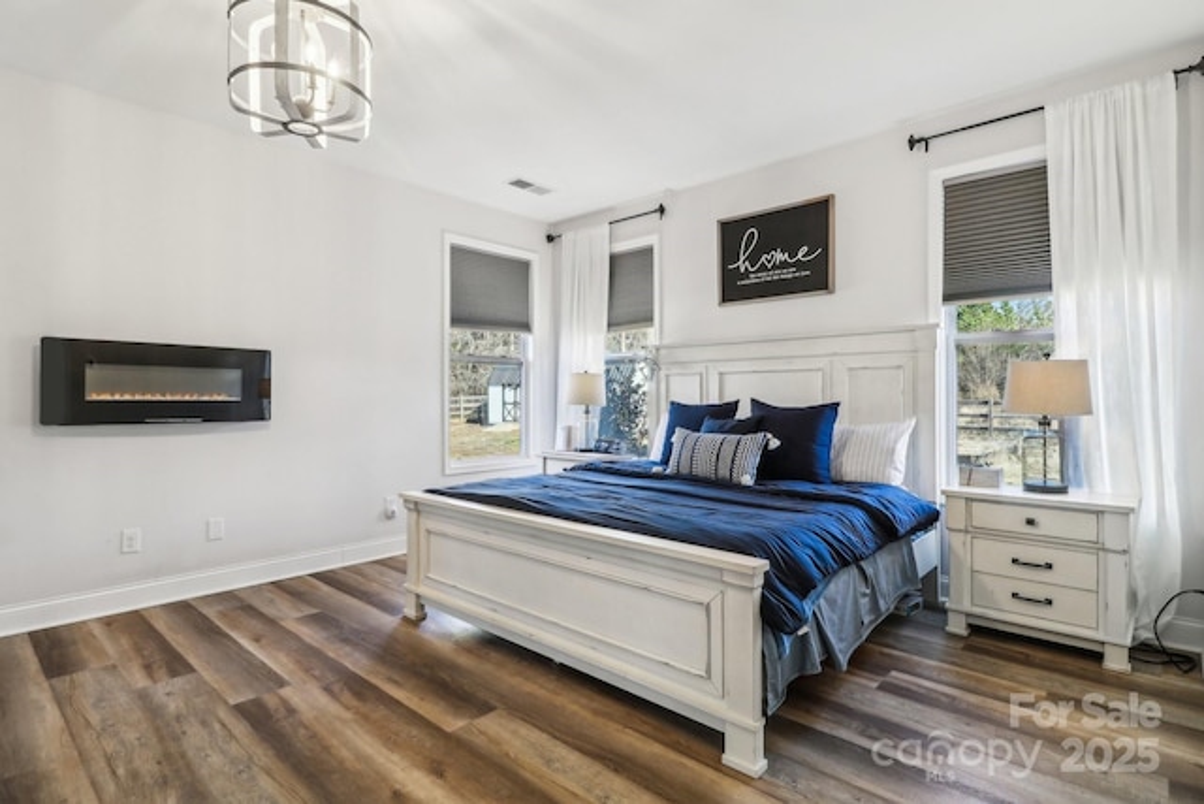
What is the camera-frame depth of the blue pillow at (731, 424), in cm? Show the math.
Edges: (701, 427), (761, 424)
True size parallel to the image plane: about 33.5 cm
Size in pixels = sqrt((761 - 701)^2 + (427 - 424)^2) = 60 px
Focal length: about 620 px
Depth = focal length * true size / size in pixels = 620 * 33.5 / 60 = 346.2 cm
